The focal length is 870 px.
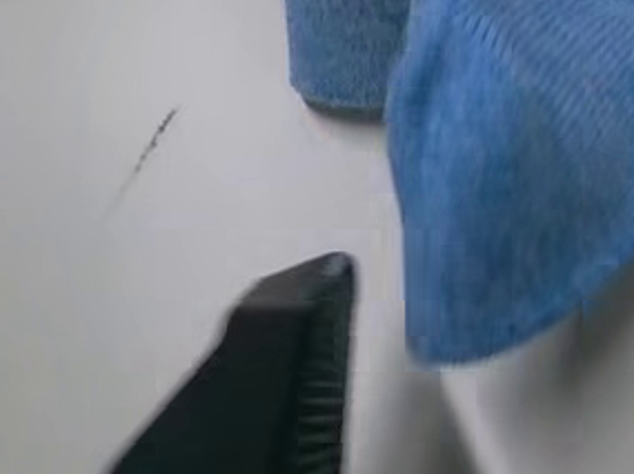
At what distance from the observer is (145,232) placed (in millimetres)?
147

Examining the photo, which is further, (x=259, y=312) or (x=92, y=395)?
(x=92, y=395)

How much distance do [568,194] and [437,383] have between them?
36 mm

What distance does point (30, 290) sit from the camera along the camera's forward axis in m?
0.15

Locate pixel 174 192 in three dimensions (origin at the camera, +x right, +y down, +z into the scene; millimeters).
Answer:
(-23, -8, 150)

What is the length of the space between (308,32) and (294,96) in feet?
0.08

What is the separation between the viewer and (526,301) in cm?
8.6

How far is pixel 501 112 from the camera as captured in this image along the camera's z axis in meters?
0.09

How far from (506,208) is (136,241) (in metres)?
0.08

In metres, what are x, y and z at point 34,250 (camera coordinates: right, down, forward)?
(-0.047, 0.002, 0.153)

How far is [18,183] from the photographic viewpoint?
0.16 m

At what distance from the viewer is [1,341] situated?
14.4 centimetres

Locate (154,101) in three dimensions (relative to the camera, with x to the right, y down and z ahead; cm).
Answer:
(-2.9, -2.5, 16.4)

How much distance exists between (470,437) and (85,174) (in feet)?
0.28

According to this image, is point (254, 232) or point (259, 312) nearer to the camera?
point (259, 312)

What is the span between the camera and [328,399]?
0.257 ft

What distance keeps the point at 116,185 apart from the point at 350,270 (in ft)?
0.23

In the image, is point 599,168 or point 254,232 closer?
point 599,168

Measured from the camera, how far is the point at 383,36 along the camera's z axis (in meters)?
0.12

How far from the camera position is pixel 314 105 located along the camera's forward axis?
151 mm

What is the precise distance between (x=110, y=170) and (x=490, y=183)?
0.09 meters
